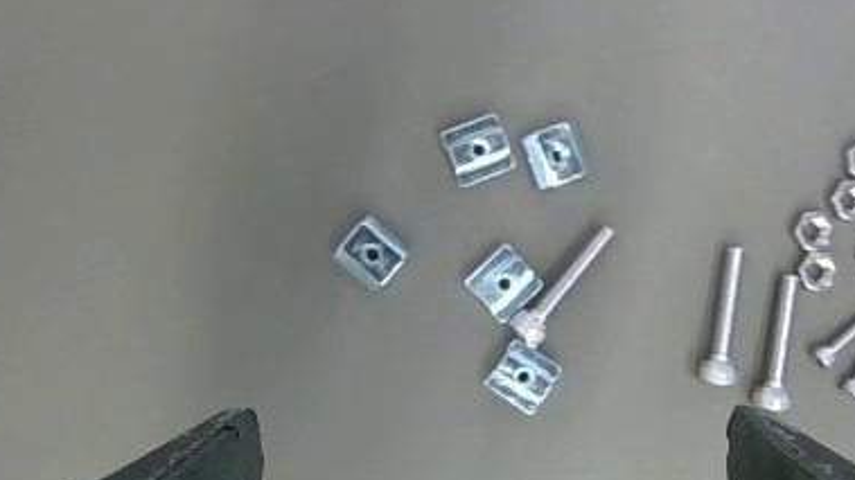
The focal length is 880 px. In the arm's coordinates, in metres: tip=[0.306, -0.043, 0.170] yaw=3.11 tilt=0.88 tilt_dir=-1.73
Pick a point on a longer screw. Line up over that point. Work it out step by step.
Longer screw: at (526, 321)
Going straight down, the gripper lands at: (432, 372)
Offset right in the picture ~ 0.031 m
Offset up in the picture ~ 0.017 m
Picture right, in the arm's axes = (cos(yaw), sin(yaw)) = (cos(3.11), sin(3.11)) = (-1.000, 0.032)
Picture up, in the arm's axes = (-sin(yaw), cos(yaw)) = (-0.032, -1.000)
Move = offset right * picture right + offset up * picture up = 0.031 * (-1.000, 0.032) + 0.017 * (-0.032, -1.000) = (-0.032, -0.016) m
Target = tip + move = (0.306, -0.043) + (-0.032, -0.016) = (0.274, -0.059) m
Length of the move = sqrt((-0.032)**2 + (-0.016)**2) = 0.036 m
Lined up to begin with (within 0.02 m)? 0.036 >= 0.02, so no
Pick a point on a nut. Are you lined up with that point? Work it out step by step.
Nut: at (813, 230)
Going straight down, the gripper lands at: (432, 372)
Offset right in the picture ~ 0.136 m
Offset up in the picture ~ 0.048 m
Picture right, in the arm's axes = (cos(yaw), sin(yaw)) = (cos(3.11), sin(3.11)) = (-1.000, 0.032)
Picture up, in the arm's axes = (-sin(yaw), cos(yaw)) = (-0.032, -1.000)
Move = offset right * picture right + offset up * picture up = 0.136 * (-1.000, 0.032) + 0.048 * (-0.032, -1.000) = (-0.138, -0.044) m
Target = tip + move = (0.306, -0.043) + (-0.138, -0.044) = (0.168, -0.087) m
Length of the move = sqrt((-0.138)**2 + (-0.044)**2) = 0.145 m
Lined up (within 0.02 m)? 0.145 >= 0.02, so no
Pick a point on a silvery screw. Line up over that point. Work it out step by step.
Silvery screw: at (786, 291)
Going straight down, the gripper lands at: (432, 372)
Offset right in the picture ~ 0.125 m
Offset up in the picture ~ 0.027 m
Picture right, in the arm's axes = (cos(yaw), sin(yaw)) = (cos(3.11), sin(3.11)) = (-1.000, 0.032)
Picture up, in the arm's axes = (-sin(yaw), cos(yaw)) = (-0.032, -1.000)
Move = offset right * picture right + offset up * picture up = 0.125 * (-1.000, 0.032) + 0.027 * (-0.032, -1.000) = (-0.126, -0.023) m
Target = tip + move = (0.306, -0.043) + (-0.126, -0.023) = (0.180, -0.066) m
Length of the move = sqrt((-0.126)**2 + (-0.023)**2) = 0.128 m
Lined up to begin with (within 0.02 m)? 0.128 >= 0.02, so no
